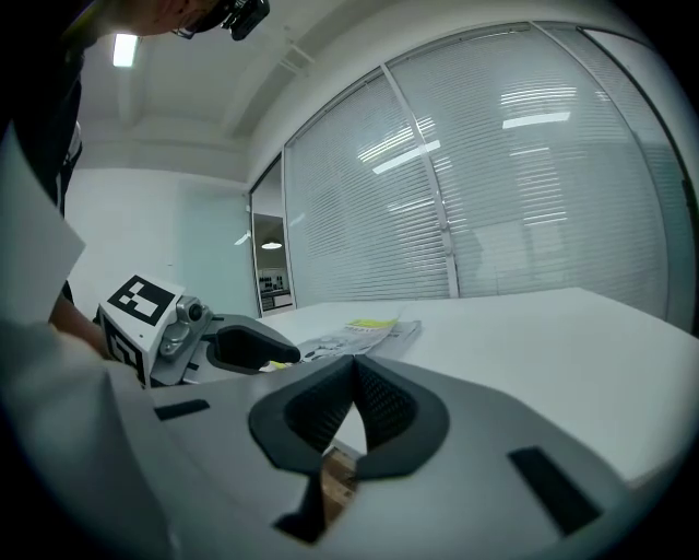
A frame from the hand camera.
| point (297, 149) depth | 1.138 m |
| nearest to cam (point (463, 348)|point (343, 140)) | point (463, 348) |
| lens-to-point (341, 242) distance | 0.918 m |
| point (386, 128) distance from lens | 0.676 m |
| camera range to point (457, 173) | 0.521 m |
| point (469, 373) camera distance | 0.163 m |
